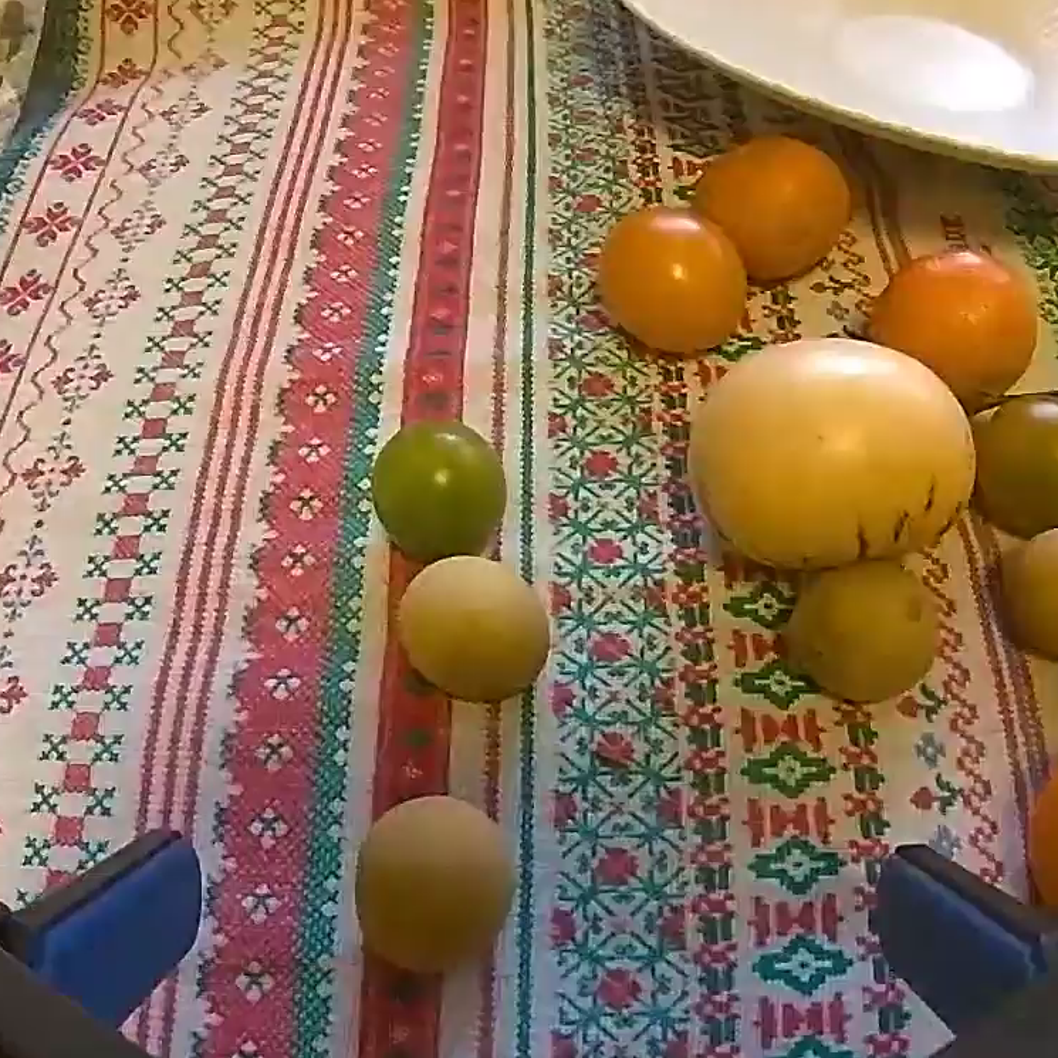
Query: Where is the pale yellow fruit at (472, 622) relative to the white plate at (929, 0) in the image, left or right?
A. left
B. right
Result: A
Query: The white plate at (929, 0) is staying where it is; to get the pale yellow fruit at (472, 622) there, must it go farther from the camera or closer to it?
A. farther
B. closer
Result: A
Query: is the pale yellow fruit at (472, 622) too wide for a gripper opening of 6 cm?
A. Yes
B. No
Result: B
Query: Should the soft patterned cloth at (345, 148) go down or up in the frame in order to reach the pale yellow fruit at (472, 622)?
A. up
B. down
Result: B
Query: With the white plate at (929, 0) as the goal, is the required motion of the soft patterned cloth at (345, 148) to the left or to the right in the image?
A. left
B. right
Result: B
